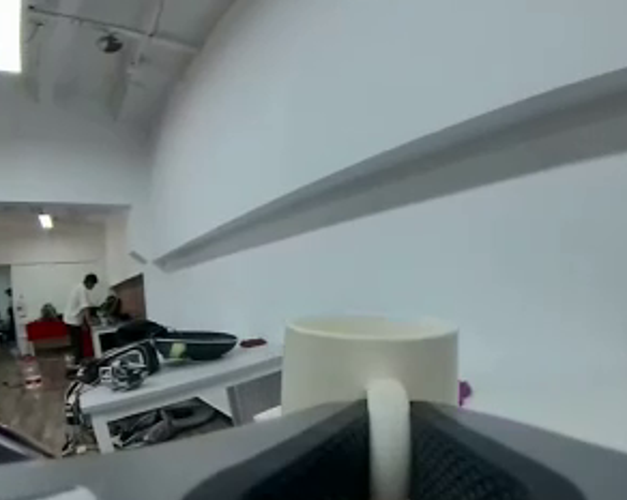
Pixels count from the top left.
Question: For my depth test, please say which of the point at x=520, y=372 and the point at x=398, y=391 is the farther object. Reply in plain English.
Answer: The point at x=520, y=372, it's more distant.

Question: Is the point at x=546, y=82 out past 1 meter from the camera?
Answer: no

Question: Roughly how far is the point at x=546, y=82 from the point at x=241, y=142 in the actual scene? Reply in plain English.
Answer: 1.54 meters

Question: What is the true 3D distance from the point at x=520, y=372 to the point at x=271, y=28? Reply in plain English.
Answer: I'd say 1.95 meters.

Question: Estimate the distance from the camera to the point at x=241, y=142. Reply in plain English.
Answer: 1.79 meters.

